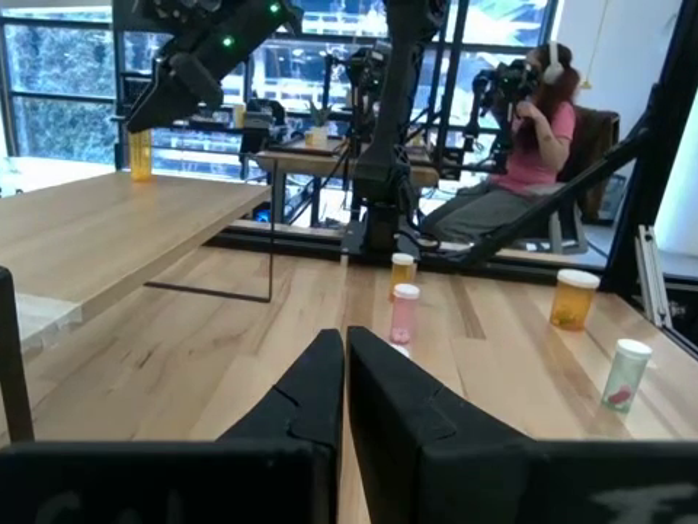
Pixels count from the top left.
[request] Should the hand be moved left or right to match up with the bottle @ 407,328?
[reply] Right
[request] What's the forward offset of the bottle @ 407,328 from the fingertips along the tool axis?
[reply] Around 36.8 cm
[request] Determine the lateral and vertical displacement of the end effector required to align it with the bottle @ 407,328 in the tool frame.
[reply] Right by 10.8 cm and down by 18.5 cm
